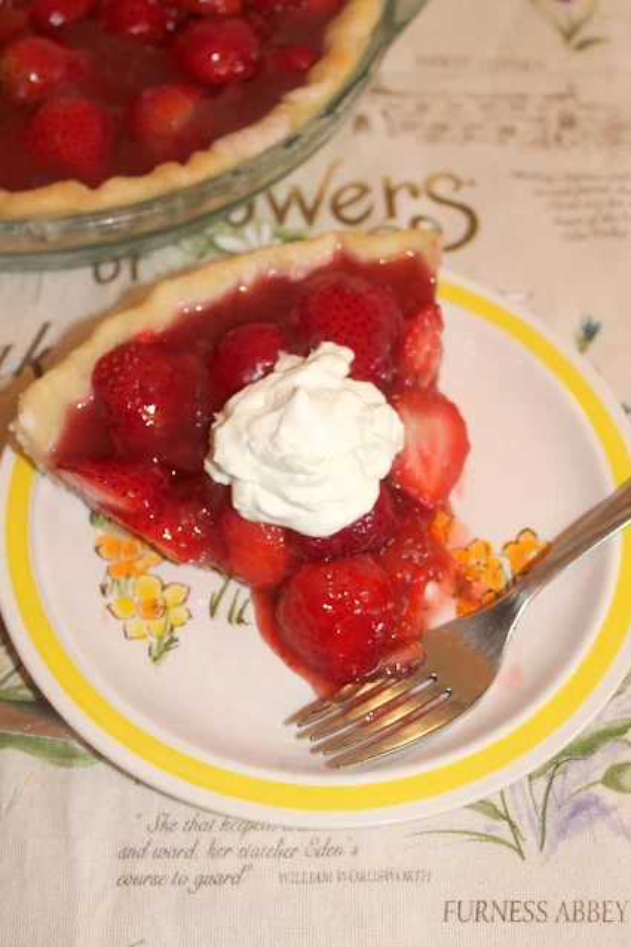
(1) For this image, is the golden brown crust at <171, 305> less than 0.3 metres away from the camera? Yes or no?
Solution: No
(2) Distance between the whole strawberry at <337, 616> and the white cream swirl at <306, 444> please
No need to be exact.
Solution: About 0.04 metres
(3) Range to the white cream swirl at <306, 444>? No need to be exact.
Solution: About 0.36 metres
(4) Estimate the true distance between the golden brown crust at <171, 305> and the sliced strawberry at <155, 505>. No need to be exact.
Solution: About 0.06 metres
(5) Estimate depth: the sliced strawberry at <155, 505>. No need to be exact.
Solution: About 0.39 metres
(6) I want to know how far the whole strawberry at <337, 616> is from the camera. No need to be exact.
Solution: About 0.37 metres
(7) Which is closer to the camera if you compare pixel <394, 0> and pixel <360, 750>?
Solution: Pixel <360, 750>
